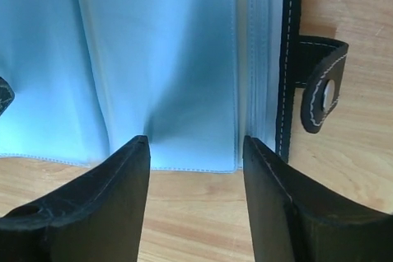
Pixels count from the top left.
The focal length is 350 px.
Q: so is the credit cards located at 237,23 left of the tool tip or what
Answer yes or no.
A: No.
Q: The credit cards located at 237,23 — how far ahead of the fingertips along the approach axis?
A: 0.9 in.
